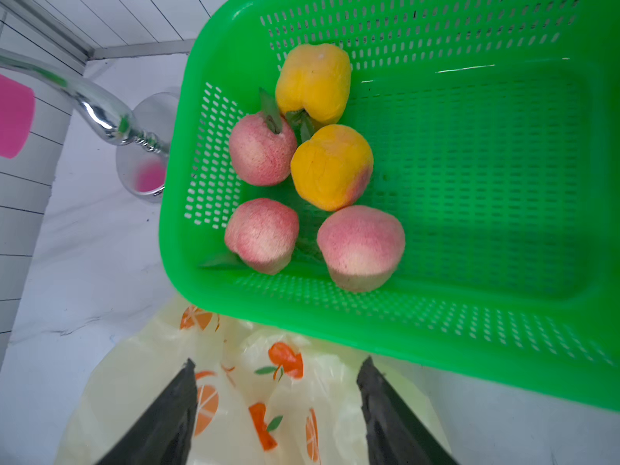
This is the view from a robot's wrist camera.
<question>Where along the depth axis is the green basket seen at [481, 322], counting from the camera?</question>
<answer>Approximately 7.5 inches.</answer>
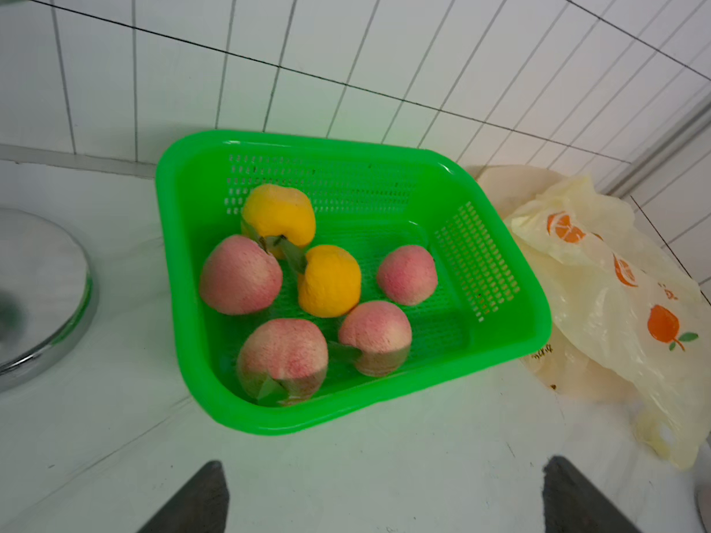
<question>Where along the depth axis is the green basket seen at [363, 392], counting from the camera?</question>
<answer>Approximately 11.3 inches.</answer>
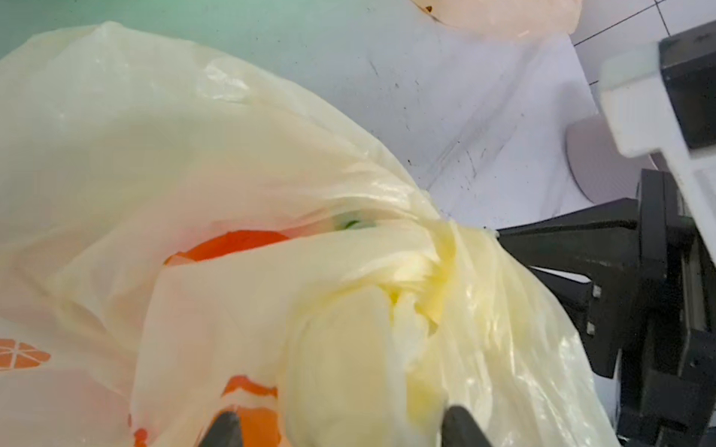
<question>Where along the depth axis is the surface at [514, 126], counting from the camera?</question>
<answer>Approximately 22.3 inches.</answer>
